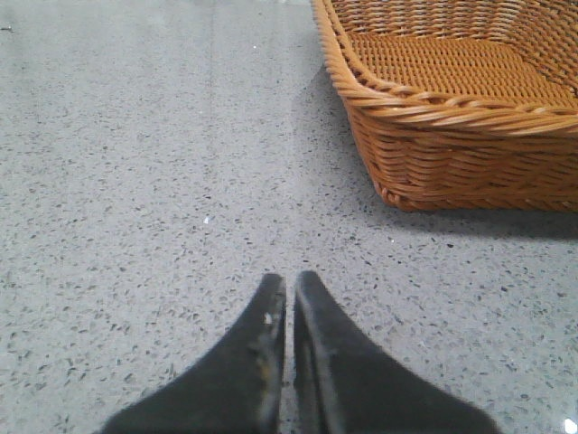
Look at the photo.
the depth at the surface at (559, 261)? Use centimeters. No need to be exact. I'd estimate 20 cm.
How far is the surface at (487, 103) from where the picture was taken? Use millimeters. Approximately 169 mm.
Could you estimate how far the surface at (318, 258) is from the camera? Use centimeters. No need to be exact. It's about 20 cm away.
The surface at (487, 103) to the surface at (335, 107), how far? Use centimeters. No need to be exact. About 17 cm apart.
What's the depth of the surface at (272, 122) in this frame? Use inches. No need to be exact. It's 12 in away.
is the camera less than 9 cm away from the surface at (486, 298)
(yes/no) no
